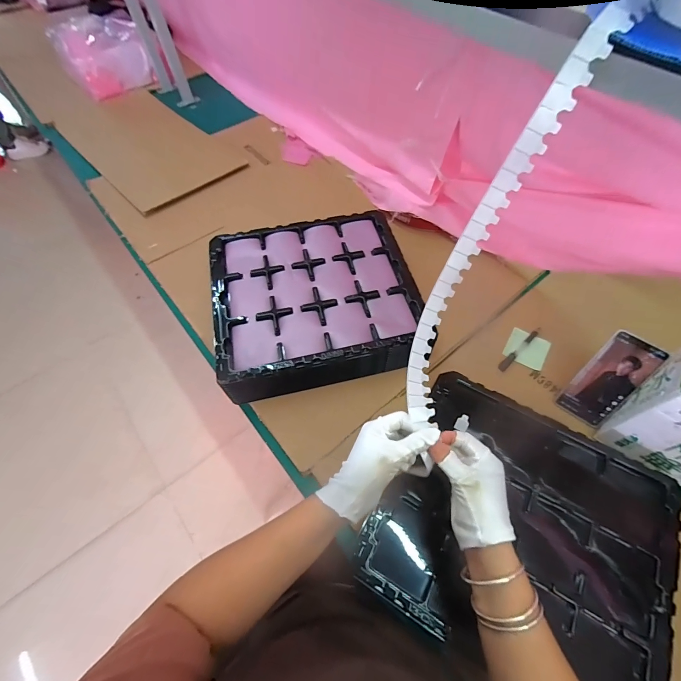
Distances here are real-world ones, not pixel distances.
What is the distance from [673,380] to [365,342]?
437 mm

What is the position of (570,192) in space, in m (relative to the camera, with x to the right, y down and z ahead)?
(0.431, -0.277, 0.630)

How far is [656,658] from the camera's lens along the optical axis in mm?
382

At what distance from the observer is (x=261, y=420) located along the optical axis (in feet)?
1.993

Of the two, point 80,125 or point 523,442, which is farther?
point 80,125

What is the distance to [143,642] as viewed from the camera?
0.969 feet

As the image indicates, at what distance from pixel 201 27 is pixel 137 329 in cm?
122.8

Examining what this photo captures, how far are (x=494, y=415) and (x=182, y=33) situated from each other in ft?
5.488

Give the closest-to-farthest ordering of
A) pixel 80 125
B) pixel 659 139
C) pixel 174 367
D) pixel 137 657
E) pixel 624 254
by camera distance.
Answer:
pixel 137 657, pixel 659 139, pixel 624 254, pixel 80 125, pixel 174 367

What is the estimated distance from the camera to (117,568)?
123.1cm

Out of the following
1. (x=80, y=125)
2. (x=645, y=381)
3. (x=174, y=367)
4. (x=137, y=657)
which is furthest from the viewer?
(x=174, y=367)

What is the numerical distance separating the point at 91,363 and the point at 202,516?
0.868 m

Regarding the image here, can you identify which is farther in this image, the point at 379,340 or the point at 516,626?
the point at 379,340

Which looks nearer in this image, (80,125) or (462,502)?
(462,502)

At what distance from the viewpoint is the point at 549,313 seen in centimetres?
70.3

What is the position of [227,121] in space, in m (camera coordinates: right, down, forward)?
(-0.391, -0.758, 1.199)

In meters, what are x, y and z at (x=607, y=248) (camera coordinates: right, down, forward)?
(0.535, -0.184, 0.667)

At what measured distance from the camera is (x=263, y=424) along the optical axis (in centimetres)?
60.6

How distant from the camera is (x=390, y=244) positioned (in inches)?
27.45

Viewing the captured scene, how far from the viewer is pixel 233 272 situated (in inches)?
26.43

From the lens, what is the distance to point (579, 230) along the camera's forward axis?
26.72 inches

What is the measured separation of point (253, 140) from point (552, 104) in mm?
920

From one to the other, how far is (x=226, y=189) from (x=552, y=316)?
2.865ft
